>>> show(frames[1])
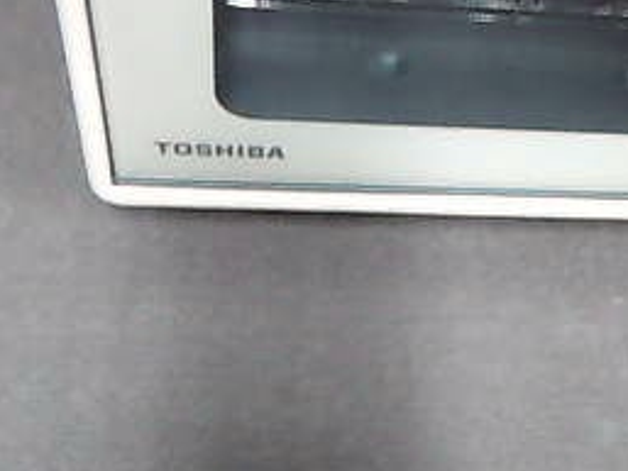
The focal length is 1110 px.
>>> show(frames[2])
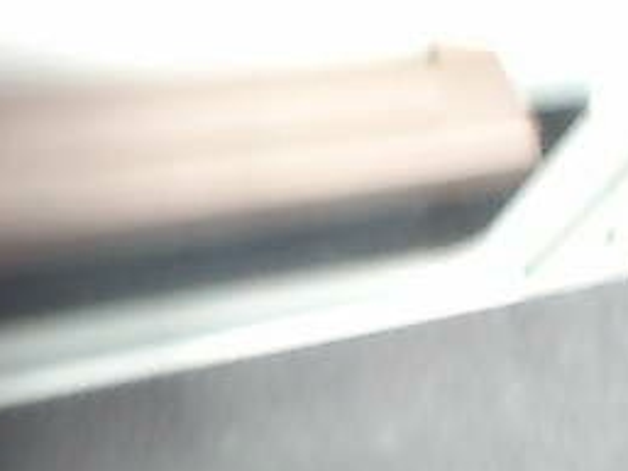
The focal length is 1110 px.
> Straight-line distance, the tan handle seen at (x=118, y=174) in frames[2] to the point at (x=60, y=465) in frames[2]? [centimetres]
19.1 centimeters
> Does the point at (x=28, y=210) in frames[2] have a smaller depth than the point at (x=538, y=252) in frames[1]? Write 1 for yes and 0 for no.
1
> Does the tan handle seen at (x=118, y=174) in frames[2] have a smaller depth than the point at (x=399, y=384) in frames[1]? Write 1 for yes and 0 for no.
1
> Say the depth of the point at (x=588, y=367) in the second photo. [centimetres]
41.8 centimeters
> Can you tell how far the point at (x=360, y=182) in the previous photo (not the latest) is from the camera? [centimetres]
38.9 centimeters
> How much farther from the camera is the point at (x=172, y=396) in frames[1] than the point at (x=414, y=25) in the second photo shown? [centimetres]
15.8 centimeters
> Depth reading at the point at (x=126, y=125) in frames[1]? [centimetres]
36.4 centimeters
